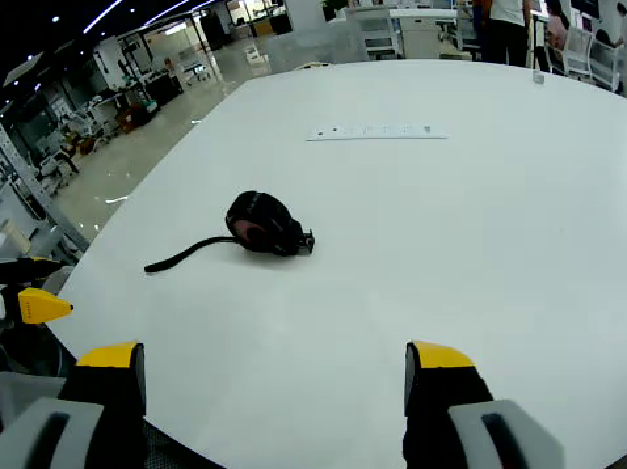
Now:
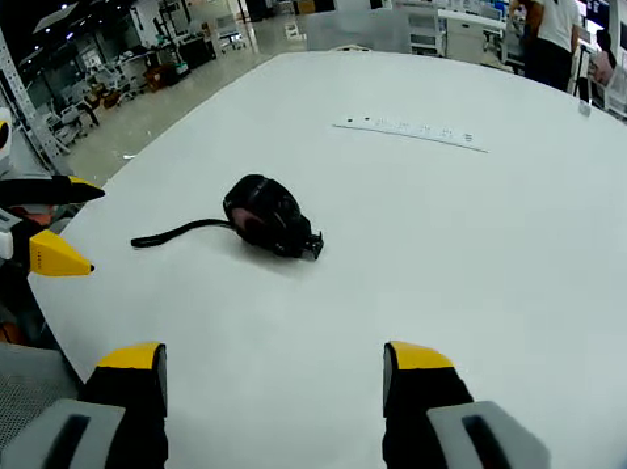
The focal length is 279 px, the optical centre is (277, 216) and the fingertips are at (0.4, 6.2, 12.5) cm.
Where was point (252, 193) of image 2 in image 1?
[249, 206]
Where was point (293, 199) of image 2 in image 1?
[283, 206]
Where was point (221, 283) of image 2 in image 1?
[233, 289]
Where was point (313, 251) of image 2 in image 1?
[307, 246]
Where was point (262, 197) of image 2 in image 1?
[258, 208]
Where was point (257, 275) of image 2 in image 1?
[263, 278]
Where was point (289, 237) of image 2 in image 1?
[285, 239]
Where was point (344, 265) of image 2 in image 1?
[338, 258]
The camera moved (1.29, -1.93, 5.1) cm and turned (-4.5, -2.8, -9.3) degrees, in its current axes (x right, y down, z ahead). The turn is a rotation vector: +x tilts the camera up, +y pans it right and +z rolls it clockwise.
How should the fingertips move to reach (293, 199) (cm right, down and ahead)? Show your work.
In image 1: (283, 206)
Lens distortion: small
Corrected for the turn = (283, 206) rotated by (4.5, 2.8, 9.3) degrees = (300, 186)
Shift in y = 186 − 199 = -13 px
Pixels from centre = 186 − 216 = -30 px
Depth = (focal length × move down − pixels from centre × move ahead) ÷ shift = (279 × (-1.93) − (-30) × 5.1) ÷ (-13) = (-538.47 − (-153)) ÷ (-13) = -385.47 ÷ (-13) = 29.7 cm
Right of the camera = (x − centre x) × depth ÷ focal length = (293 − 277) × 29.7 ÷ 279 = 1.7 cm
Down from the camera = (y − centre y) × depth ÷ focal length = (199 − 216) × 29.7 ÷ 279 = -1.8 cm
Offset = (right, down, depth) − fingertips = (1.7, -1.8, 29.7) − (0.4, 6.2, 12.5) = (1.3, -8.0, 17.2) cm
Between the fingers? no
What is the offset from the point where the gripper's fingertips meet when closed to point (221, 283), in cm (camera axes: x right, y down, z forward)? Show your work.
In image 1: (233, 289)
Lens distortion: small
Corrected for the turn = (233, 289) rotated by (4.5, 2.8, 9.3) degrees = (238, 259)
Shift in y = 259 − 283 = -24 px
Pixels from centre = 259 − 216 = 43 px
Depth = (focal length × move down − pixels from centre × move ahead) ÷ shift = (279 × (-1.93) − 43 × 5.1) ÷ (-24) = (-538.47 − 219.3) ÷ (-24) = -757.77 ÷ (-24) = 31.6 cm
Right of the camera ≈ -6.7 cm
Down from the camera ≈ 7.9 cm
Offset = (right, down, depth) − fingertips = (-6.7, 7.9, 31.6) − (0.4, 6.2, 12.5) = (-7.1, 1.7, 19.1) cm
Between the fingers? no
